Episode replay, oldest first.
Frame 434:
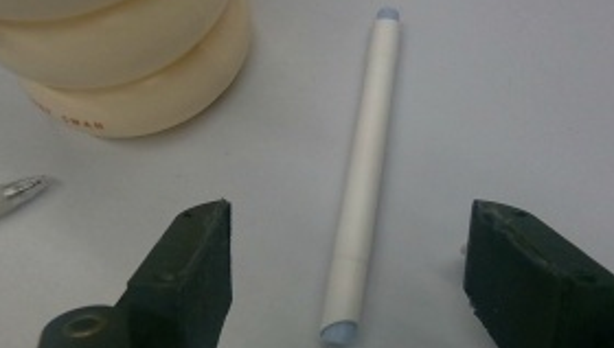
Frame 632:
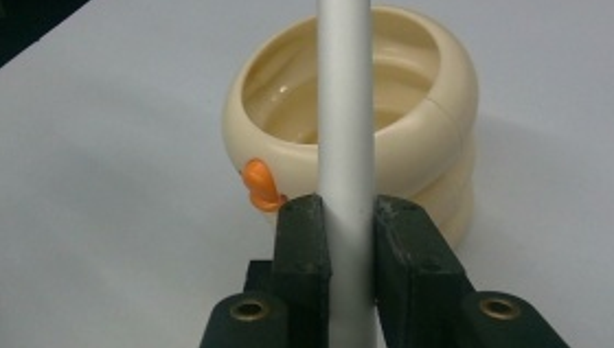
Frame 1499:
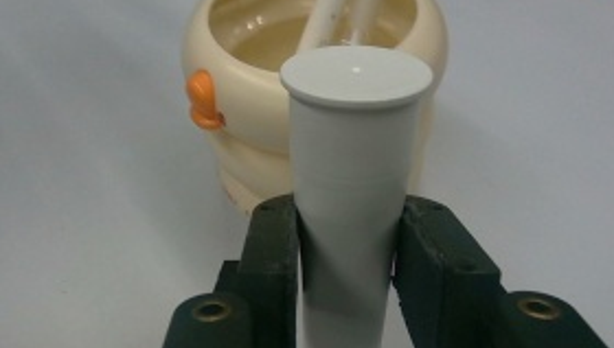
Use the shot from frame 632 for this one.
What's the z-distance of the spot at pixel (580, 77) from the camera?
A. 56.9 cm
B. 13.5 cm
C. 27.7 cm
C
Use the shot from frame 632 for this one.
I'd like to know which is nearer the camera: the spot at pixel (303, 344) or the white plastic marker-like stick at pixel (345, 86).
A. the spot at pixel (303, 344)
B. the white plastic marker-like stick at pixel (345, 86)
A
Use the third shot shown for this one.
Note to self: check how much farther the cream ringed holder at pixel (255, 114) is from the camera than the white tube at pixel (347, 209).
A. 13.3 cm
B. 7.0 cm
B
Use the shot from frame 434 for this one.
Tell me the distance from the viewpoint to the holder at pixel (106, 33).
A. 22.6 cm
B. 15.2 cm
B
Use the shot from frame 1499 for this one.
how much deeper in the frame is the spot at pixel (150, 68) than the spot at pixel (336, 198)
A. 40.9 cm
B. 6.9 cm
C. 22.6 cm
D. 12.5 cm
C
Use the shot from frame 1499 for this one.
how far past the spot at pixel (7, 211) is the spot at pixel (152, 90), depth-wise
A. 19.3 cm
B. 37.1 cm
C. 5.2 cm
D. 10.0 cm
C
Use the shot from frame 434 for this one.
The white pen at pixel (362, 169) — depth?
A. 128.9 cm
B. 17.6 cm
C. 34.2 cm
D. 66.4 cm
B
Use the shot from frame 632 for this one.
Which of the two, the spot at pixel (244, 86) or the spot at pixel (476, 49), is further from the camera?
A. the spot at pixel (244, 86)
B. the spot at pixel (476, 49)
B
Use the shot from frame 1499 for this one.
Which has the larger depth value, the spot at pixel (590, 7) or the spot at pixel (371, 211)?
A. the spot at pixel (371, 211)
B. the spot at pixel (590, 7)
B
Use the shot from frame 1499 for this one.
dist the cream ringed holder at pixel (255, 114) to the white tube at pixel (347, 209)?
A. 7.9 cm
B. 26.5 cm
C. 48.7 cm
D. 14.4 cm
A
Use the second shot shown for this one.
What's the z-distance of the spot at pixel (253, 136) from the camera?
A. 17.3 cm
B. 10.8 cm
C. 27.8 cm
A
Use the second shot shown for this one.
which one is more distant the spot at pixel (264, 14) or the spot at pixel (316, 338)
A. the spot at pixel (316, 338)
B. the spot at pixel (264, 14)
B
